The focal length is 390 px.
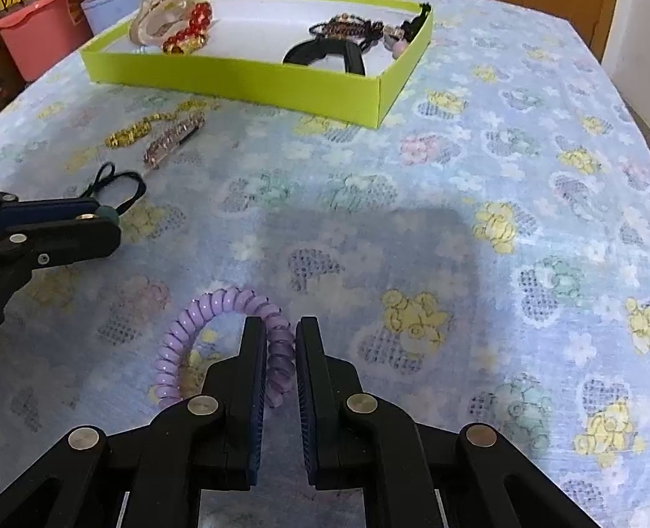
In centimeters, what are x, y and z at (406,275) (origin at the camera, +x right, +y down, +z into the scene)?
(3.3, 0.5, 15.3)

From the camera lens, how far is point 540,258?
6.08 inches

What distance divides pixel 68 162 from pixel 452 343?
0.809 feet

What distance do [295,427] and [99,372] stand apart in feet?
0.26

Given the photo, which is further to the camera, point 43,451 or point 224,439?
point 43,451

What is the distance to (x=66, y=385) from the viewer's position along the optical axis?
0.410 feet

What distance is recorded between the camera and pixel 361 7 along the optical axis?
27.8 centimetres

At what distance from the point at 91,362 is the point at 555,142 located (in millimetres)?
273

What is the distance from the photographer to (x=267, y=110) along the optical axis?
224mm

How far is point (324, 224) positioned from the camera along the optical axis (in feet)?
0.56

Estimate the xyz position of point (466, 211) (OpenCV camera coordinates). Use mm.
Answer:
(66, -23, 171)

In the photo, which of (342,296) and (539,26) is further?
(539,26)

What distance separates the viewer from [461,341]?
136 mm

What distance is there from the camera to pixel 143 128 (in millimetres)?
220

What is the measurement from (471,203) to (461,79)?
0.13 meters

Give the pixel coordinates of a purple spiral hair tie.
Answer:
(211, 308)

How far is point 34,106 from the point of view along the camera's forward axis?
267mm

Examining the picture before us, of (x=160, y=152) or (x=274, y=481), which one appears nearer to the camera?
(x=274, y=481)
